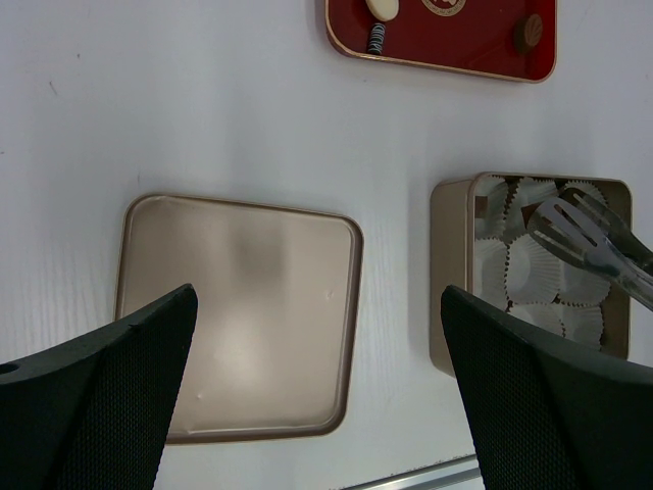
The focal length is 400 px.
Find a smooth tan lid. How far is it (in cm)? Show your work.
Pixel: (272, 273)
Edges: (223, 439), (246, 204)
Span in the image = √((246 − 223)² + (439 − 204)²) = 236 px
Real span ≈ 18.7 cm
Distance = focal length × real span ÷ span in the image = 400 × 18.7 ÷ 236 = 31.7 cm
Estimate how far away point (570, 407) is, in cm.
7.3
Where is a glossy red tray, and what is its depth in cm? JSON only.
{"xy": [467, 41], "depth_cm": 37.8}
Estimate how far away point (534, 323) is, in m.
0.38
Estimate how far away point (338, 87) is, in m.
0.34
